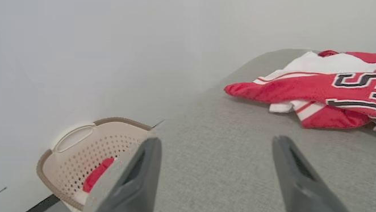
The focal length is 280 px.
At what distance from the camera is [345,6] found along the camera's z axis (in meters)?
0.58

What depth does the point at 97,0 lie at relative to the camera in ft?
2.22

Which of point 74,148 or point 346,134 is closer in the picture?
point 346,134

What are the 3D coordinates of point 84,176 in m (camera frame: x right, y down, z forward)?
(-0.275, 0.191, 0.780)

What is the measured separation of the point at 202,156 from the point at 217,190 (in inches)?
2.00

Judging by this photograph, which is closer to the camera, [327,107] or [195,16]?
[327,107]

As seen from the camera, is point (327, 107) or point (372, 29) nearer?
point (327, 107)

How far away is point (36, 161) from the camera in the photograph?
0.71 meters

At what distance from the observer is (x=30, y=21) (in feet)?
1.96

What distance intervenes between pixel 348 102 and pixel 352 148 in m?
0.05

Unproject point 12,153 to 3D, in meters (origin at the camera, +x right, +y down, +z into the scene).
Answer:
(-0.392, 0.106, 0.665)

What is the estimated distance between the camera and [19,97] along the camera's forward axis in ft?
2.08

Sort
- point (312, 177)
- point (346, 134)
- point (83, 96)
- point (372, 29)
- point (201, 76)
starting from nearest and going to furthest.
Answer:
1. point (312, 177)
2. point (346, 134)
3. point (372, 29)
4. point (83, 96)
5. point (201, 76)

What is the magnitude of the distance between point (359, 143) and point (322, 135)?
0.04 meters

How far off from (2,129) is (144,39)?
1.322ft

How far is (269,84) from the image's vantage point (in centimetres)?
35.2

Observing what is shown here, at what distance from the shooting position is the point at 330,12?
1.981ft

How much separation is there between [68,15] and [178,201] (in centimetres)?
53.7

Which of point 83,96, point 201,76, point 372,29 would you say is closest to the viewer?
point 372,29

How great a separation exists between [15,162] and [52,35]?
0.30m

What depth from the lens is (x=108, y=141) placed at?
80.5 cm

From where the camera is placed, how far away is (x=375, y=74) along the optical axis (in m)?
0.29

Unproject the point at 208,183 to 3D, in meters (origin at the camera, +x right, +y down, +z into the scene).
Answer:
(0.021, 0.078, 0.282)
